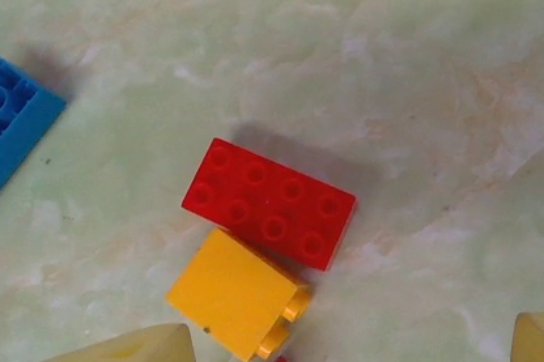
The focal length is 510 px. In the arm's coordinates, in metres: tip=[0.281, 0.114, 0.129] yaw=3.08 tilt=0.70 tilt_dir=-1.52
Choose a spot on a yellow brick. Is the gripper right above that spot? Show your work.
Yellow brick: at (237, 293)
Going straight down, the gripper lands at: (379, 308)
Gap right in the image: about -0.049 m
Gap up in the image: about 0.008 m
Image right, in the arm's axes = (cos(yaw), sin(yaw)) = (cos(3.08), sin(3.08)) = (-0.998, 0.062)
Image up, in the arm's axes = (-sin(yaw), cos(yaw)) = (-0.062, -0.998)
Move = gap right * image right + gap up * image up = -0.049 * (-0.998, 0.062) + 0.008 * (-0.062, -0.998) = (0.048, -0.011) m
Target = tip + move = (0.281, 0.114) + (0.048, -0.011) = (0.329, 0.103) m
Distance to move = sqrt(0.048^2 + (-0.011)^2) = 0.049 m
Lined up (within 0.02 m)? 0.049 >= 0.02, so no
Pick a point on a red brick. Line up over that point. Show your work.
Red brick: at (268, 201)
Going straight down, the gripper lands at: (379, 308)
Gap right in the image: about -0.041 m
Gap up in the image: about 0.043 m
Image right, in the arm's axes = (cos(yaw), sin(yaw)) = (cos(3.08), sin(3.08)) = (-0.998, 0.062)
Image up, in the arm's axes = (-sin(yaw), cos(yaw)) = (-0.062, -0.998)
Move = gap right * image right + gap up * image up = -0.041 * (-0.998, 0.062) + 0.043 * (-0.062, -0.998) = (0.038, -0.045) m
Target = tip + move = (0.281, 0.114) + (0.038, -0.045) = (0.319, 0.069) m
Distance to move = sqrt(0.038^2 + (-0.045)^2) = 0.059 m
Already lined up (within 0.02 m)? 0.059 >= 0.02, so no
